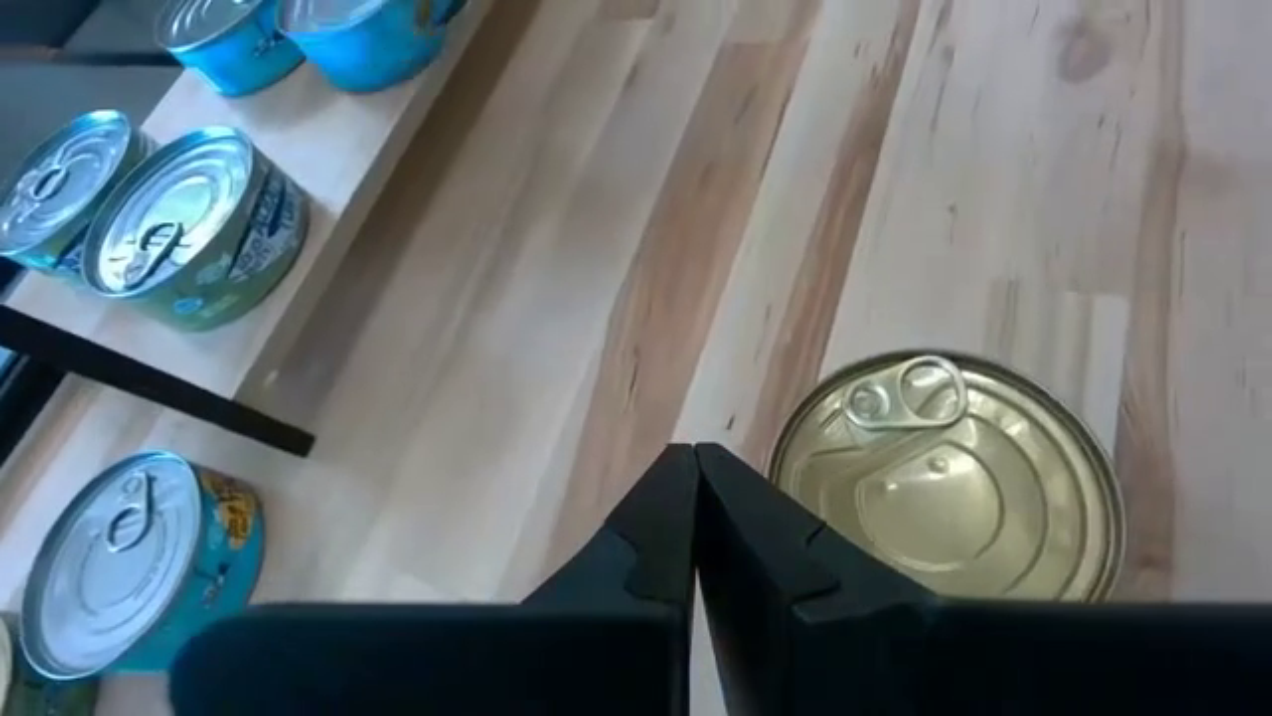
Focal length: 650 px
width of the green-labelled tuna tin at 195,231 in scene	7.5 centimeters
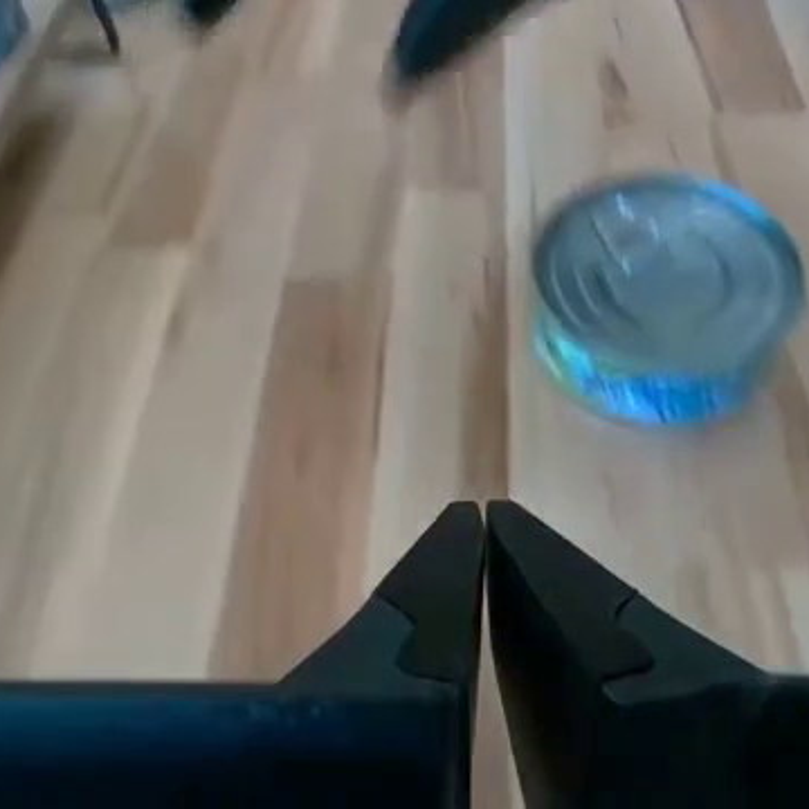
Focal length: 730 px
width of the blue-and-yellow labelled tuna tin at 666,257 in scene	8.1 centimeters
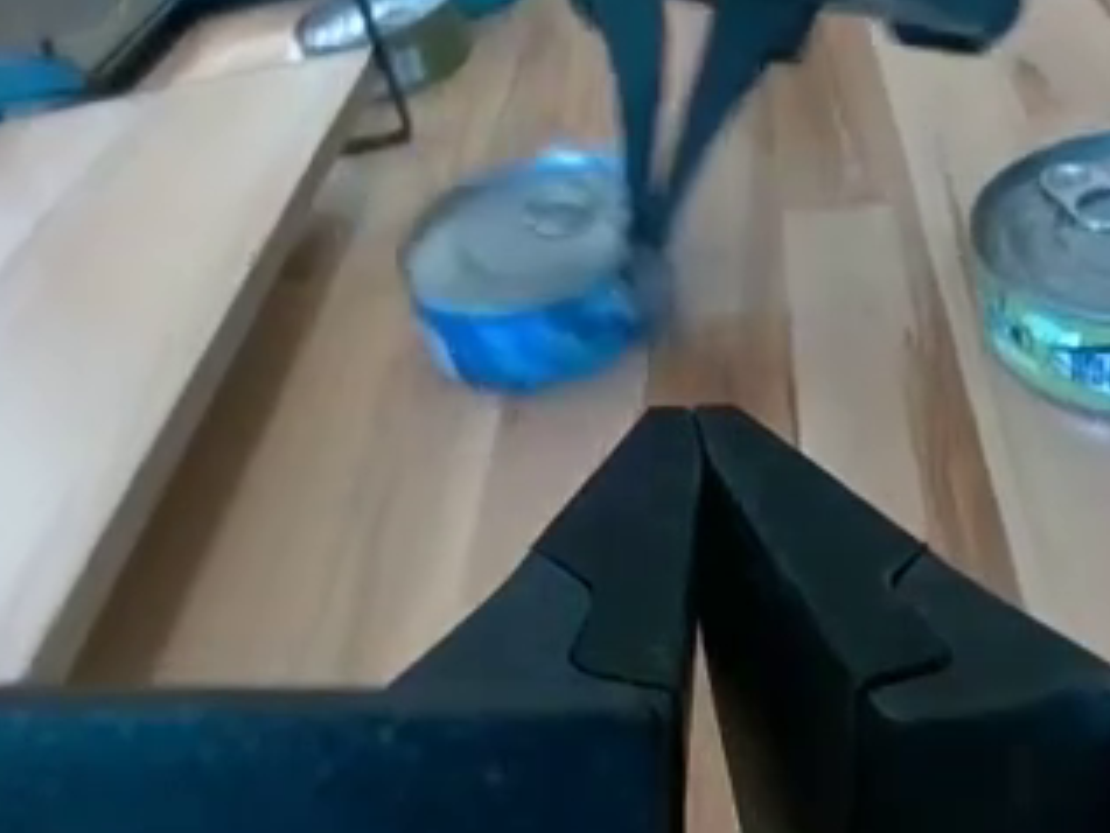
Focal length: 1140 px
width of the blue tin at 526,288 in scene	6.8 centimeters
